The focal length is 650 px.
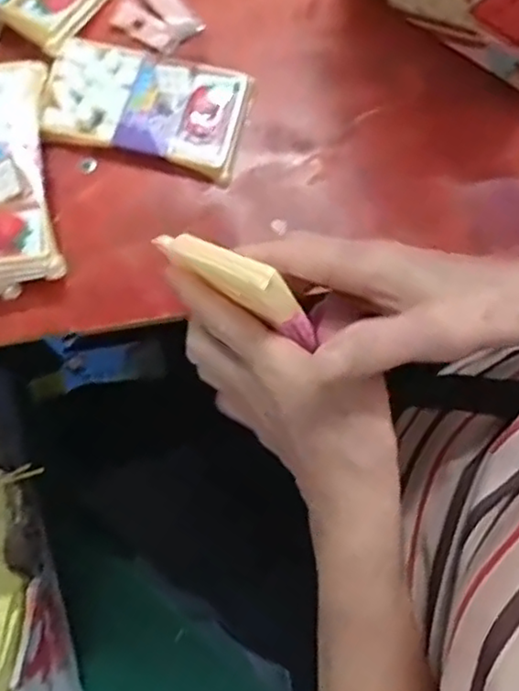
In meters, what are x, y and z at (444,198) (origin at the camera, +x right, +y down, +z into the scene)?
(0.118, -0.095, 0.415)

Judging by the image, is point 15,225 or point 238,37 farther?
point 238,37

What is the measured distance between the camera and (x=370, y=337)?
0.278 metres

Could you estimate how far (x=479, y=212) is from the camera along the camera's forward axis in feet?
1.354

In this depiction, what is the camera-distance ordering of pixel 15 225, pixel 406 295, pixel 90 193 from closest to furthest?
pixel 406 295 < pixel 15 225 < pixel 90 193

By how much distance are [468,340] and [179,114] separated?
238 millimetres

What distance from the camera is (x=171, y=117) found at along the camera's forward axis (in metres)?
0.404

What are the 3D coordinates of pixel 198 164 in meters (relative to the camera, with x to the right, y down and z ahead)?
(-0.039, -0.116, 0.406)

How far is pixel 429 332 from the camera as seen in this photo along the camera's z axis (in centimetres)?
27.3

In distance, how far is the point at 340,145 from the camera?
42.1cm

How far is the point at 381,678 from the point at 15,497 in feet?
1.892

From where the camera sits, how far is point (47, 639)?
80.9cm

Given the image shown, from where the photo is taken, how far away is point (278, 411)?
12.75 inches

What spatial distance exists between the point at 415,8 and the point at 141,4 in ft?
0.601

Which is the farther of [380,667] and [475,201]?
[475,201]

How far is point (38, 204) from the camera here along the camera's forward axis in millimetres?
368

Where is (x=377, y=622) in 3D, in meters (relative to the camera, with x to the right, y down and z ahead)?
(0.052, 0.123, 0.306)

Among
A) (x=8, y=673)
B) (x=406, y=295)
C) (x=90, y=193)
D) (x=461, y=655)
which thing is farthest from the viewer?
(x=8, y=673)

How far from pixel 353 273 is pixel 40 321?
0.204 meters

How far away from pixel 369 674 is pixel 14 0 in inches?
17.20

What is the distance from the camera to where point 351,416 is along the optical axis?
305mm

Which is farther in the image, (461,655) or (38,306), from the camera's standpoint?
(38,306)
